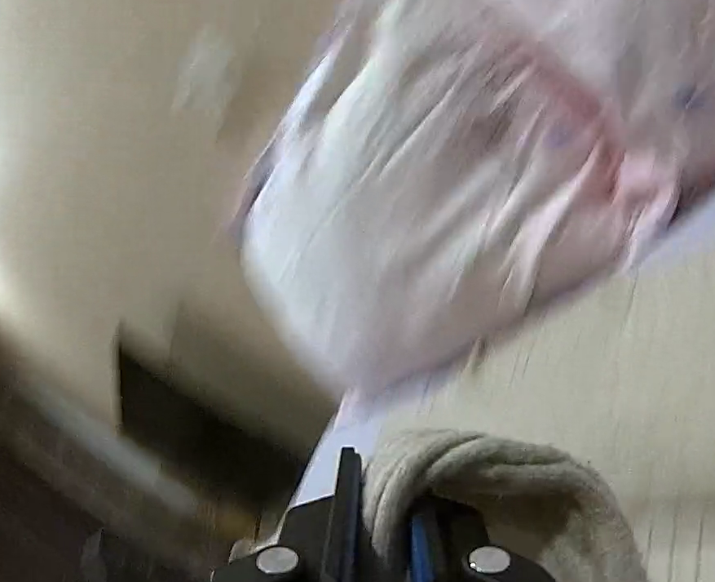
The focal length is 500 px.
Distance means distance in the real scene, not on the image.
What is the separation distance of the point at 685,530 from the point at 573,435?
0.127 m

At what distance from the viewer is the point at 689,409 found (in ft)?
0.725

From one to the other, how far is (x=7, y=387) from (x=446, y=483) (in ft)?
12.904

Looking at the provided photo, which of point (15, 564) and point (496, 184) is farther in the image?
point (15, 564)

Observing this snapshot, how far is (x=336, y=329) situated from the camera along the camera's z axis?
60.5 cm

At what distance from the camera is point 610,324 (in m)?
0.340

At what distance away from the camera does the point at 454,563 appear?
0.248 ft

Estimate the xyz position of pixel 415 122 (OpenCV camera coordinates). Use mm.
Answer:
(52, -159, 445)

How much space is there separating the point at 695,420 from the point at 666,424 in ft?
0.066

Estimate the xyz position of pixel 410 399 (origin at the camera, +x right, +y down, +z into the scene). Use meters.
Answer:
(0.064, 0.131, 0.588)

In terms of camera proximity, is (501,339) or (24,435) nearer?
(501,339)

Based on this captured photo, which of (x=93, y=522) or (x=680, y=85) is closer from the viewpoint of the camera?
(x=680, y=85)

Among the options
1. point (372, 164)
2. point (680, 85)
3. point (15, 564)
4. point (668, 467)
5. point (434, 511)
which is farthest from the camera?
point (15, 564)

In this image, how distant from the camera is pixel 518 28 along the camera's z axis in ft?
1.159

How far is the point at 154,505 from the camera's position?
3138 millimetres

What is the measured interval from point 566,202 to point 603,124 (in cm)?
7.6

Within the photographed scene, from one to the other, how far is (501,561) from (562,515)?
4.8cm

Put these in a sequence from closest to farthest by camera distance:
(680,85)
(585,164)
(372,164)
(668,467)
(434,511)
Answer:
1. (434,511)
2. (668,467)
3. (680,85)
4. (585,164)
5. (372,164)

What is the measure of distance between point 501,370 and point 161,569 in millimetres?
3545

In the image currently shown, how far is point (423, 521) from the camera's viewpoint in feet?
0.288

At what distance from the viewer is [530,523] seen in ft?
0.364

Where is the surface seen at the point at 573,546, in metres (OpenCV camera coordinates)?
(0.056, 0.065, 0.108)

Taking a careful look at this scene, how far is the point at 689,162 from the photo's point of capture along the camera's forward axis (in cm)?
31.4
